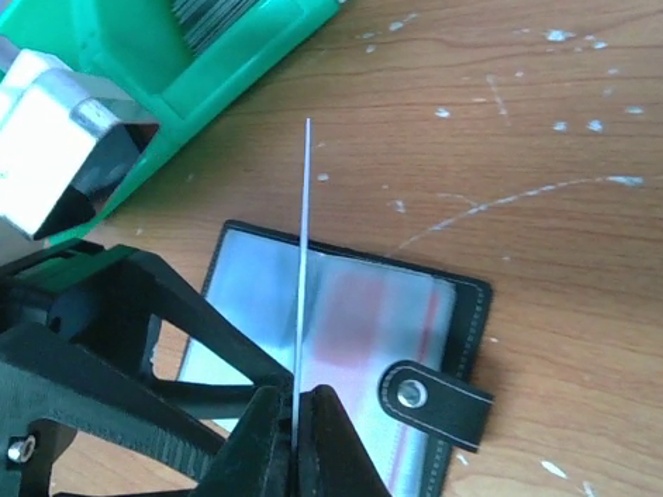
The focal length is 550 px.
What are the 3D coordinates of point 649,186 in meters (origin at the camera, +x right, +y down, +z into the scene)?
(0.113, -0.022, 0.201)

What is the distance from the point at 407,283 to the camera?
0.234 metres

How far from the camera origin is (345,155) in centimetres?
27.9

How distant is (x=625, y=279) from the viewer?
20.0 centimetres

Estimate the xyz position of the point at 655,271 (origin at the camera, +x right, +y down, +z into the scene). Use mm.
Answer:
(110, 7, 196)

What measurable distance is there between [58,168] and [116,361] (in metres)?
0.093

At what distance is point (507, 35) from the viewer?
242 mm

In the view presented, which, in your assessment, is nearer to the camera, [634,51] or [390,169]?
[634,51]

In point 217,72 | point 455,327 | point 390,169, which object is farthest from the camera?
point 217,72

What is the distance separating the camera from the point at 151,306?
20.2 cm

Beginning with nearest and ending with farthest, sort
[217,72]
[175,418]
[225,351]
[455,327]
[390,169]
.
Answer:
[175,418]
[225,351]
[455,327]
[390,169]
[217,72]

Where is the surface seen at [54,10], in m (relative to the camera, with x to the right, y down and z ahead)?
(-0.204, -0.175, 0.382)

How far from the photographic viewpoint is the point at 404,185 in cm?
25.7

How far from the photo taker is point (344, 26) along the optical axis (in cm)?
29.7

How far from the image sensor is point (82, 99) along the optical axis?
0.441ft

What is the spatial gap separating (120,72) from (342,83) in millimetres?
119

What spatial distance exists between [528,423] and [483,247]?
6.8 centimetres

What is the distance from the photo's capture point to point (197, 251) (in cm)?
32.4

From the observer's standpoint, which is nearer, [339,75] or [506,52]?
[506,52]

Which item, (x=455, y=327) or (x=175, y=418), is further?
(x=455, y=327)

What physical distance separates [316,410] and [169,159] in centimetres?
30.9

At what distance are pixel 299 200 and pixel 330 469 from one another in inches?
9.12

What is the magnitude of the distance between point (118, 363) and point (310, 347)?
87mm
